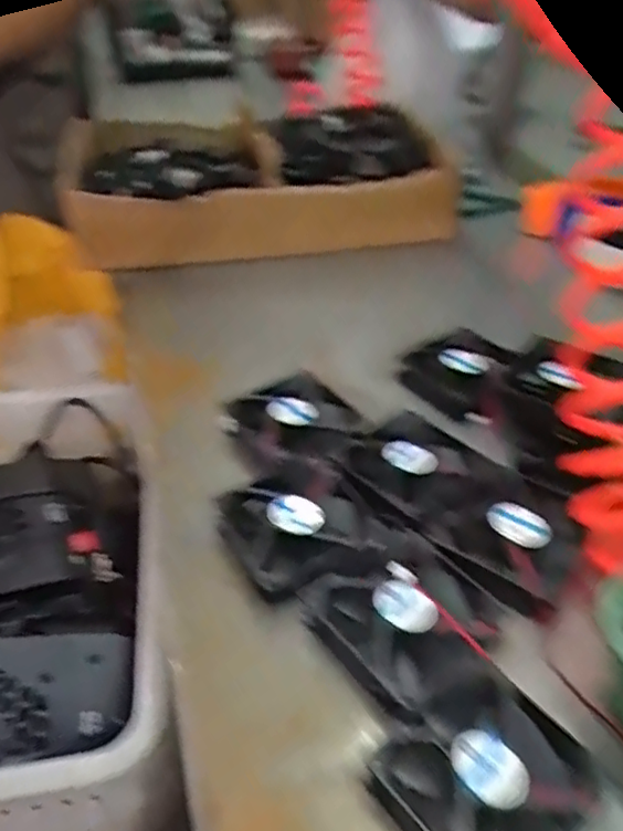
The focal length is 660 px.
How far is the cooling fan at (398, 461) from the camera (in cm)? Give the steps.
Edges: (362, 437), (461, 503)
Actual size ≈ 9.3 cm
Apparent size = √((461 - 362)² + (503 - 437)²) = 119 px
Distance = focal length · actual size / apparent size = 660 · 9.3 / 119 = 51.6 cm
